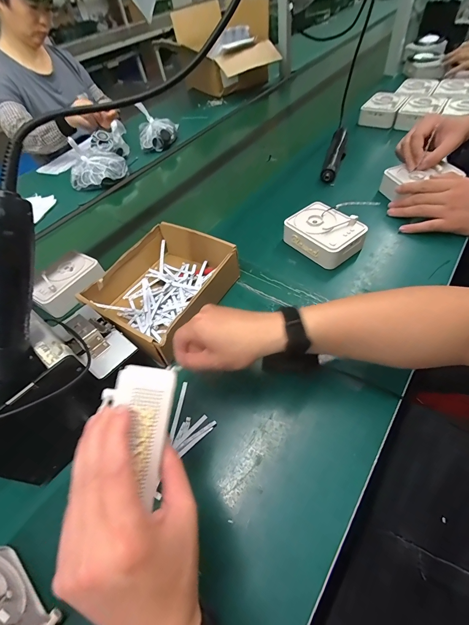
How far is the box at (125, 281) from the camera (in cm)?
47.5
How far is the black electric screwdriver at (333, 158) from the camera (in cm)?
70.0
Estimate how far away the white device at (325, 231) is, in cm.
53.4
